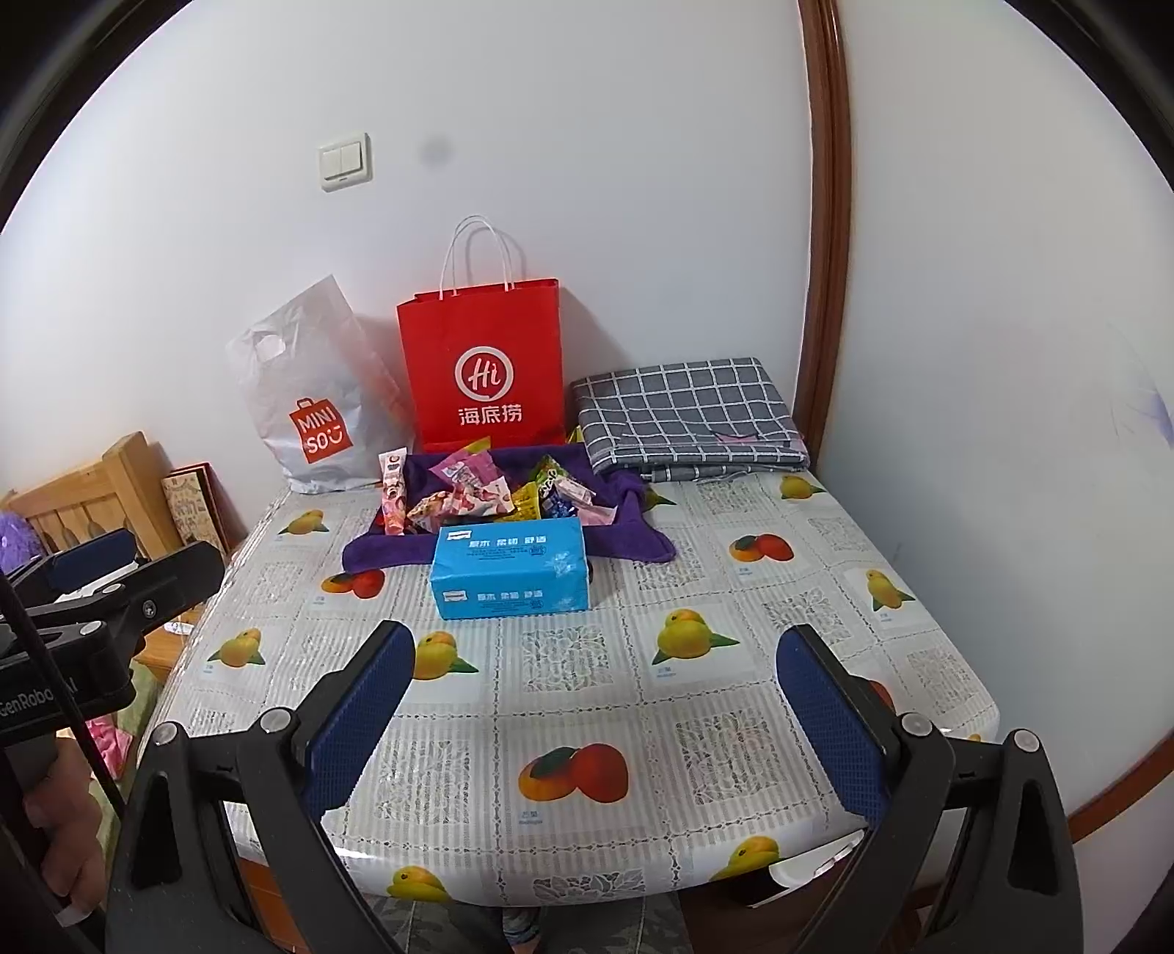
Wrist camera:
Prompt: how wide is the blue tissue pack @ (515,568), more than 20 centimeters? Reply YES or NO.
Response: NO.

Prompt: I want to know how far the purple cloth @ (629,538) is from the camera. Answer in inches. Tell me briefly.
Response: The purple cloth @ (629,538) lies at roughly 20.1 inches from the camera.

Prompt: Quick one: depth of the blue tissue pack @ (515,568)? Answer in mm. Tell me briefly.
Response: Relative to the camera, the blue tissue pack @ (515,568) sits at a depth of 421 millimeters.

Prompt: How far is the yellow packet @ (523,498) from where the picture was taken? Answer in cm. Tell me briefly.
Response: The distance from the camera to the yellow packet @ (523,498) is 52.3 centimeters.

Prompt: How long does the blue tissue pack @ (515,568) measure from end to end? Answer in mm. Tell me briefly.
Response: Lengthwise, the blue tissue pack @ (515,568) comes in at around 153 millimeters.

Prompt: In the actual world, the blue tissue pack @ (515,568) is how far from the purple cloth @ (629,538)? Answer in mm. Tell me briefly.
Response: The blue tissue pack @ (515,568) and the purple cloth @ (629,538) sit about 147 millimeters from each other.

